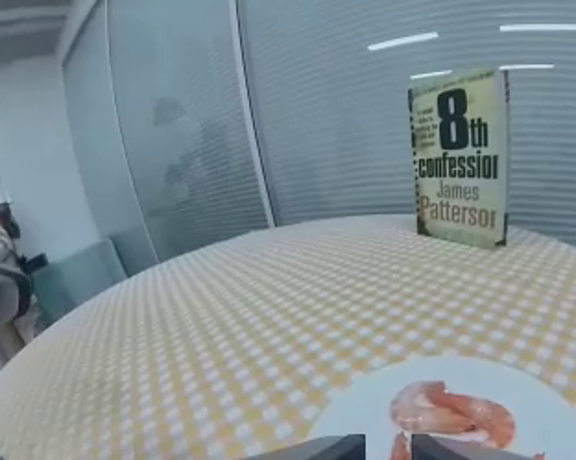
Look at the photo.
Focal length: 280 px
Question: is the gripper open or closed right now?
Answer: slightly open

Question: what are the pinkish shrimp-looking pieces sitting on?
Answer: the pinkish pieces are on a white plate.

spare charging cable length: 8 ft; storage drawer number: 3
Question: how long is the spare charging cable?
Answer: 8 ft

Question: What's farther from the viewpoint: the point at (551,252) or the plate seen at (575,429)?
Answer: The point at (551,252).

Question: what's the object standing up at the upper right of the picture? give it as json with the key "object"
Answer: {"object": "book"}

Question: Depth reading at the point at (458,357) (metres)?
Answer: Approximately 0.144 metres.

